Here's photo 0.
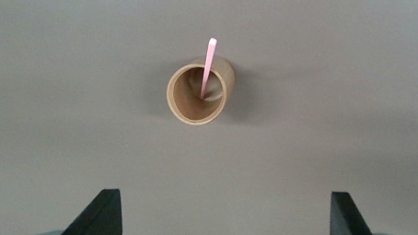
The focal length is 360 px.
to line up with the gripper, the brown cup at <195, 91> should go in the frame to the right.
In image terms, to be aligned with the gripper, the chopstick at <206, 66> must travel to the right.
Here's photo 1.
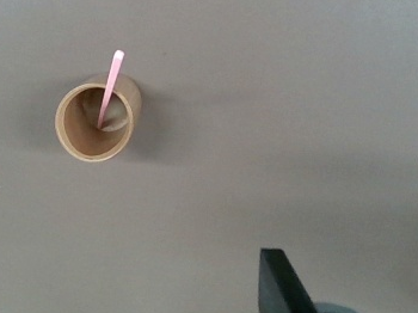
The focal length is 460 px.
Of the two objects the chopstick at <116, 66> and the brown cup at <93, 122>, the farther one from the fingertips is the brown cup.
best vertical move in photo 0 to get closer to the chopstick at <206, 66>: up
